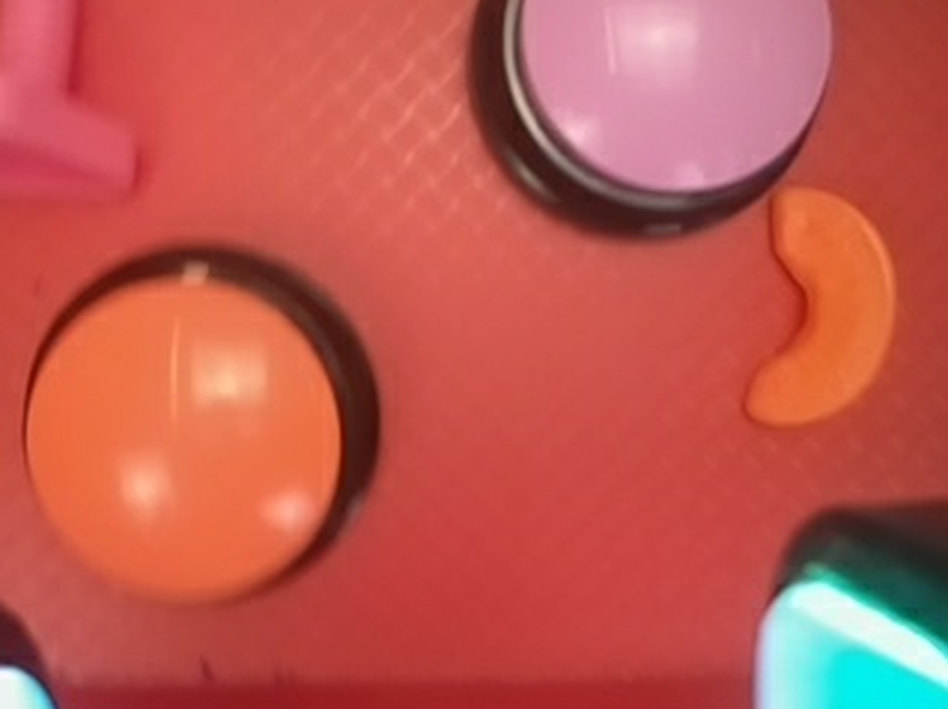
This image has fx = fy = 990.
Compared with the pink button @ 675,7, which side is the orange-topped button @ 204,409 on in the image, left or right? left
Is the orange-topped button @ 204,409 too wide to fit in the gripper, which opens to 5 centimeters? True or false? true
Down or up: in the picture, where is the orange-topped button @ 204,409 compared with the pink button @ 675,7? down
